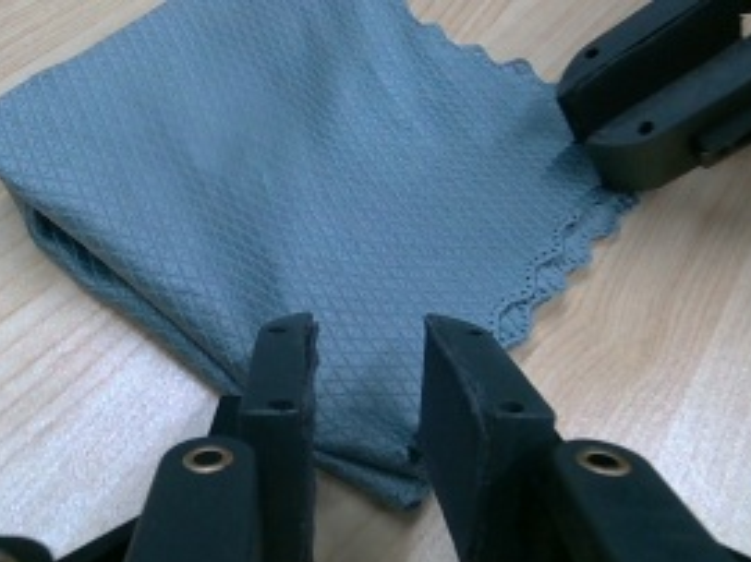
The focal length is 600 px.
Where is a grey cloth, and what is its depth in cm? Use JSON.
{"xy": [306, 167], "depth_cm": 14.1}
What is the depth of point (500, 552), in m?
0.073
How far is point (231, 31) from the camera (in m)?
0.147
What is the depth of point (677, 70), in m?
0.133
